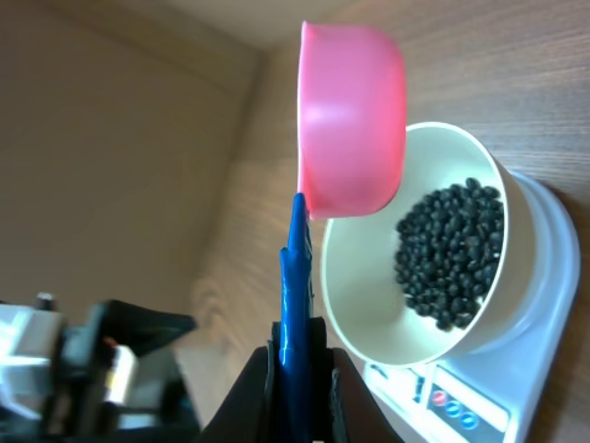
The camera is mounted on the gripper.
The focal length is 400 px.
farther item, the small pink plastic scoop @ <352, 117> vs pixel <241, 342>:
pixel <241, 342>
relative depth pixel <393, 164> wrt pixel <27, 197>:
-73.4 cm
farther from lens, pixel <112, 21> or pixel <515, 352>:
pixel <112, 21>
